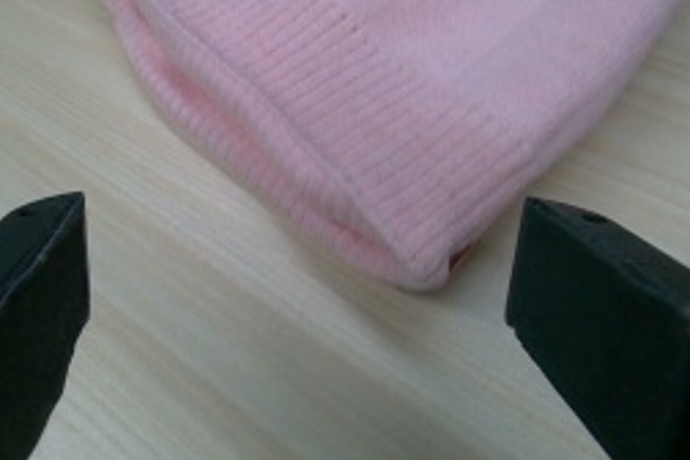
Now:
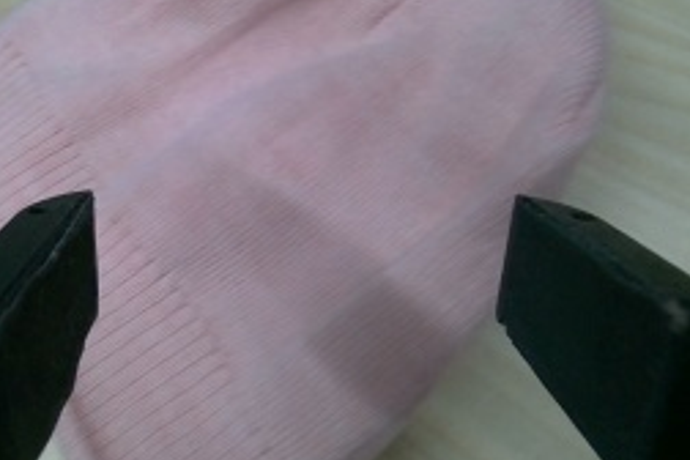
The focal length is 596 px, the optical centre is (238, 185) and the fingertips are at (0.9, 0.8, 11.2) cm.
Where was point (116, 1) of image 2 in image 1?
out of view
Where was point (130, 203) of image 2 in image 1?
out of view
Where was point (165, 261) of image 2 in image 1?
[357, 17]
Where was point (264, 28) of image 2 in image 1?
out of view
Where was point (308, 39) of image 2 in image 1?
out of view
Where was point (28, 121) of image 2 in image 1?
out of view
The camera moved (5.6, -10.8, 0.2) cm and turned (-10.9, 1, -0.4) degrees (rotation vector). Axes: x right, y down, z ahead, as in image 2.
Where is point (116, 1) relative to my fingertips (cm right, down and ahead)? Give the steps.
In image 1: out of view, so can't triangulate
Estimated depth ~ 20.5 cm
Right of the camera = (x - centre x) * depth / focal length = (116 - 238) * 20.5 / 596 = -4.2 cm
Down from the camera = (y - centre y) * depth / focal length = (1 - 185) * 20.5 / 596 = -6.3 cm
From the fingertips = (right, down, depth) - fingertips = (-4.2, -6.3, 20.5) - (0.9, 0.8, 11.2) = (-5.1, -7.1, 9.3) cm
Between the fingers? no
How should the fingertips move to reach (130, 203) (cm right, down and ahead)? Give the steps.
In image 1: out of view, so can't triangulate
Estimated depth ~ 17.5 cm
Right of the camera = (x - centre x) * depth / focal length = (130 - 238) * 17.5 / 596 = -3.2 cm
Down from the camera = (y - centre y) * depth / focal length = (203 - 185) * 17.5 / 596 = 0.5 cm
From the fingertips = (right, down, depth) - fingertips = (-3.2, 0.5, 17.5) - (0.9, 0.8, 11.2) = (-4.1, -0.3, 6.3) cm
Between the fingers? no
